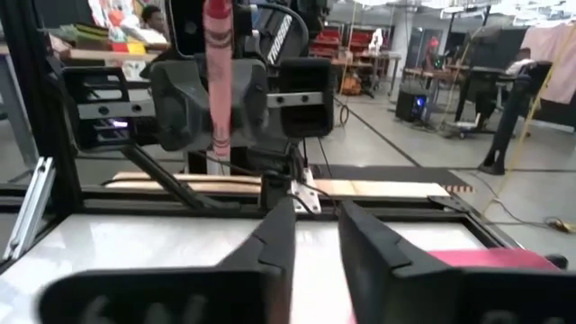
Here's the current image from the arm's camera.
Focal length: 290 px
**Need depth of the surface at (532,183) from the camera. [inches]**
111.9

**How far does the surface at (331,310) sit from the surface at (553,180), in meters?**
3.676

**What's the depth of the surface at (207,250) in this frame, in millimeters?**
444

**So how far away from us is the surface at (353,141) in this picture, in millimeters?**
3751

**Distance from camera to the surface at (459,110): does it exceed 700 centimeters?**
no

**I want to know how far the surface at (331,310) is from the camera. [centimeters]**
36.1

